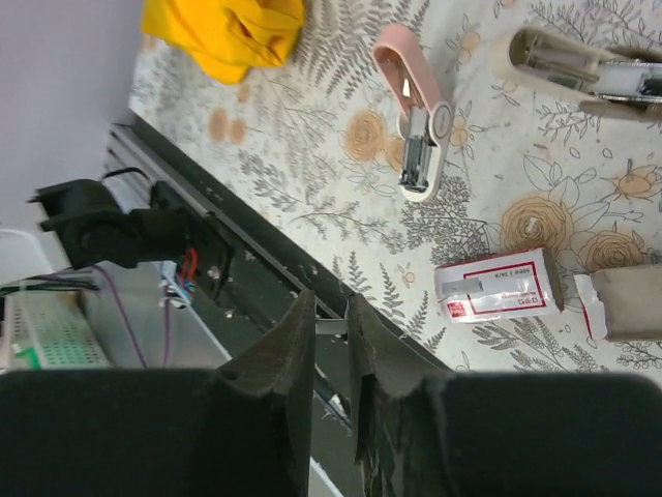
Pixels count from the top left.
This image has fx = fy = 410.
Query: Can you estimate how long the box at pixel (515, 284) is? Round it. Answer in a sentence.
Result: The longest side of the box at pixel (515, 284) is approximately 7 centimeters.
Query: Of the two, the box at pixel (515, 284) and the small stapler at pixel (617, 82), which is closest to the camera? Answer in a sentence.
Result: From the camera's viewpoint, the closer of the box at pixel (515, 284) and the small stapler at pixel (617, 82) is the small stapler.
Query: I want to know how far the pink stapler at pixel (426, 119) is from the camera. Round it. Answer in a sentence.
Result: The distance between the camera and the pink stapler at pixel (426, 119) comes out to 26 centimeters.
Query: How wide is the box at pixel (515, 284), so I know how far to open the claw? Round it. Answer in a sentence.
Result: The box at pixel (515, 284) is approximately 4 centimeters in width.
